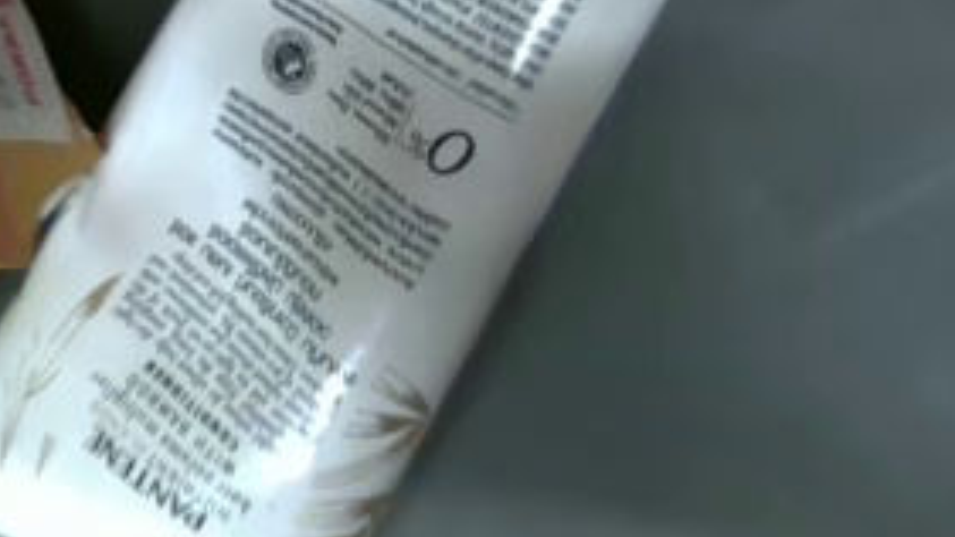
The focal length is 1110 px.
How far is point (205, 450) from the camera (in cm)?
15.5
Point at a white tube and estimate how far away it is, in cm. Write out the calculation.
Pixel: (185, 426)
Endpoints: (166, 28), (532, 229)
Size in the image = √((532 - 166)² + (229 - 28)²) = 418 px
True size ≈ 5.8 cm
Distance from the camera = focal length × true size / size in the image = 1110 × 5.8 / 418 = 15.4 cm
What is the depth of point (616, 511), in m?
0.175
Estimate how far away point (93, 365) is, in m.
0.160
